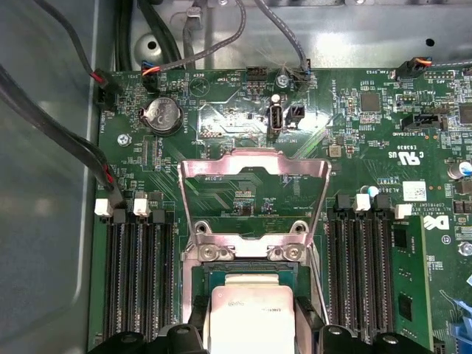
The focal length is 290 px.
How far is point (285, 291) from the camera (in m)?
0.146
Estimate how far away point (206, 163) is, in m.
0.118
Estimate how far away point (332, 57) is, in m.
0.192
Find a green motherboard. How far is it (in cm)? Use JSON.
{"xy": [352, 116], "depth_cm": 17.3}
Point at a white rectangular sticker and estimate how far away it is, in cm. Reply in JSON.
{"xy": [414, 188], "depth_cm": 16.7}
